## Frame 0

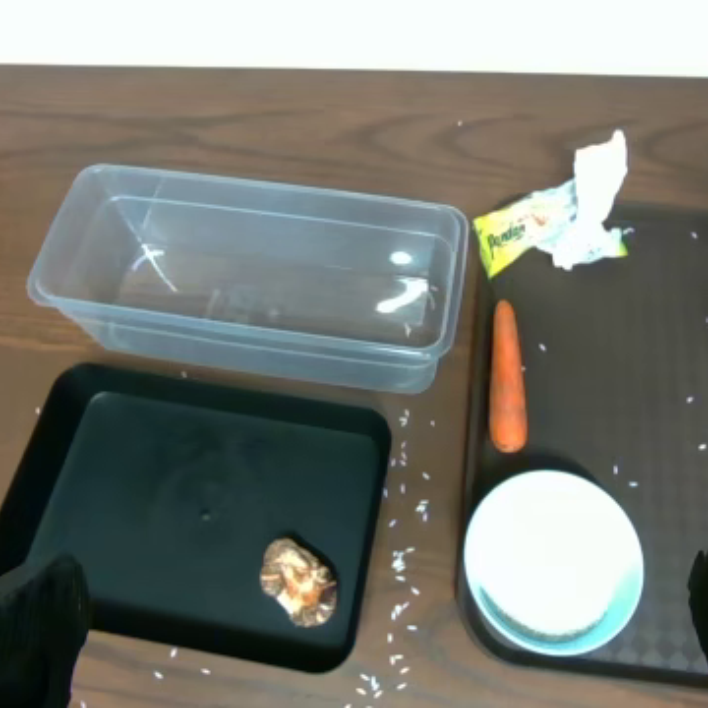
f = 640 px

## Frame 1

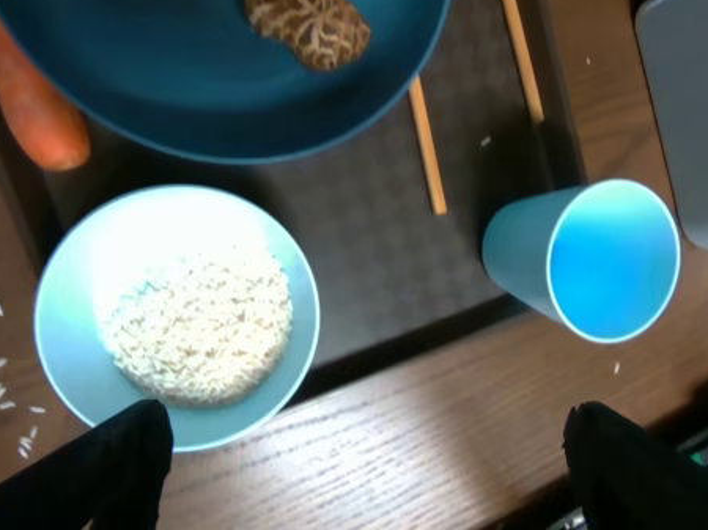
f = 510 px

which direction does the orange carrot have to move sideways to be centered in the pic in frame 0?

left

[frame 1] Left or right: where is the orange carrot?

left

